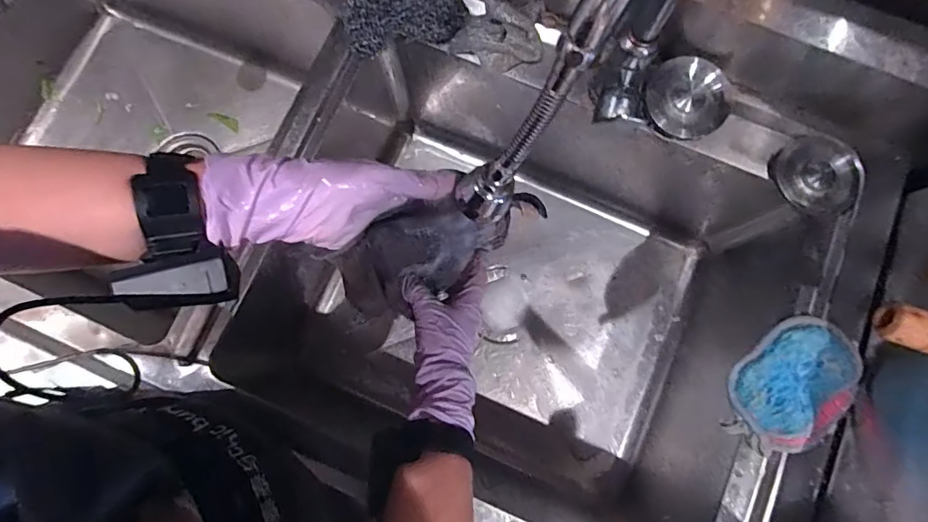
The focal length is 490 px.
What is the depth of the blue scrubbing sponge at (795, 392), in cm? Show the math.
Opposite edges: (846, 335), (748, 432)
Actual size ≈ 13.0 cm
Apparent size = sqrt((846 - 748)^2 + (432 - 335)^2) = 138 px
Depth = focal length * actual size / apparent size = 490 * 13.0 / 138 = 46.2 cm
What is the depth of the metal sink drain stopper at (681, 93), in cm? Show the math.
Opposite edges: (643, 98), (728, 98)
Actual size ≈ 8.7 cm
Apparent size = 728 - 643 = 85 px
Depth = focal length * actual size / apparent size = 490 * 8.7 / 85 = 50.2 cm
